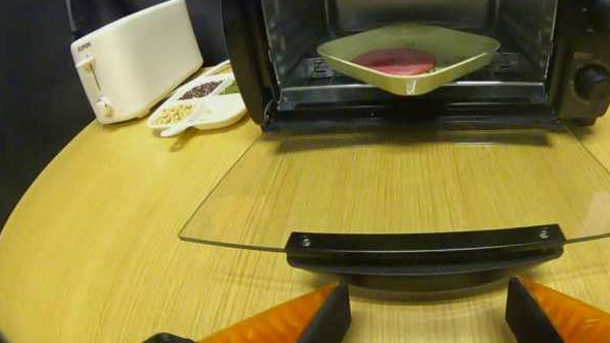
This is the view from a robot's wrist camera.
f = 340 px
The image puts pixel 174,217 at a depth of 26 cm.
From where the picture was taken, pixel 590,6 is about 13 cm away.
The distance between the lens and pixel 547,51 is 19 cm.
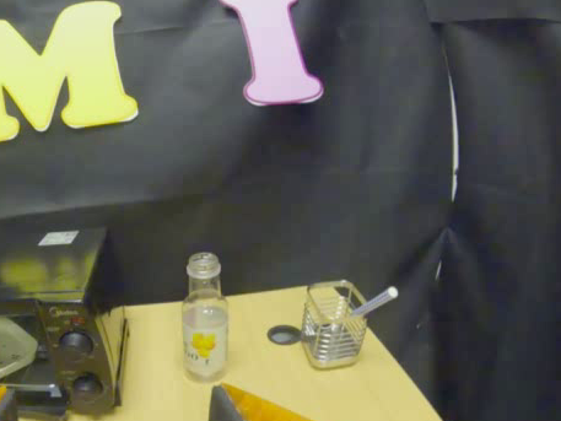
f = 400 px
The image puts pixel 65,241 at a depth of 50 cm.
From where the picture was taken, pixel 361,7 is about 77 cm away.
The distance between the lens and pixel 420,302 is 95 cm.
